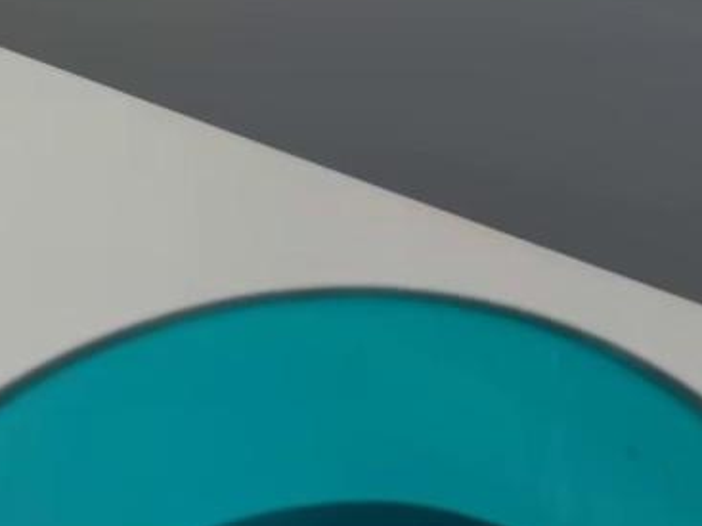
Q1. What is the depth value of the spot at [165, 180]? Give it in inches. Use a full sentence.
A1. The spot at [165, 180] appears at a camera distance of 11.6 in.

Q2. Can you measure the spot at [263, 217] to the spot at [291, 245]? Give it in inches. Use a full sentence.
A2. The real-world distance between the spot at [263, 217] and the spot at [291, 245] is approximately 0.5 in.

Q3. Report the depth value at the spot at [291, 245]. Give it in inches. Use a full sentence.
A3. In camera coordinates, the spot at [291, 245] has a depth of 10.8 in.

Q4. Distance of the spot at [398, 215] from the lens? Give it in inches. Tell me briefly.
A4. The depth at the spot at [398, 215] is 11.1 in.

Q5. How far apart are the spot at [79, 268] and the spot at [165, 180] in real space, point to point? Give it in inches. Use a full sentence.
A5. The segment joining the spot at [79, 268] and the spot at [165, 180] has a length of 1.4 in.

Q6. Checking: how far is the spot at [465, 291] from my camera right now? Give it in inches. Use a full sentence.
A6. Looking through the camera, the spot at [465, 291] is about 10.2 in away.

